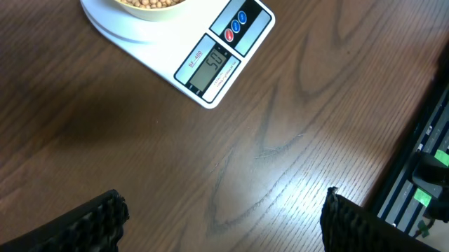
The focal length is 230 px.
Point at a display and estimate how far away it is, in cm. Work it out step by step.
Location: (212, 64)
Edge pixels: (195, 87), (220, 53)
Size in pixels = √((220 − 195)² + (87 − 53)²) = 42 px
Real size ≈ 5.2 cm
Depth = focal length × real size / size in pixels = 230 × 5.2 / 42 = 28.5 cm
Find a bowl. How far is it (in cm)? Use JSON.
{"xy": [163, 14], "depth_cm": 22.3}
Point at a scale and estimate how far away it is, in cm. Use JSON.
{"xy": [197, 47], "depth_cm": 27.2}
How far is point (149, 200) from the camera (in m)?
0.28
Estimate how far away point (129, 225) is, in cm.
27.2
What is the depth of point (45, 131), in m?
0.26
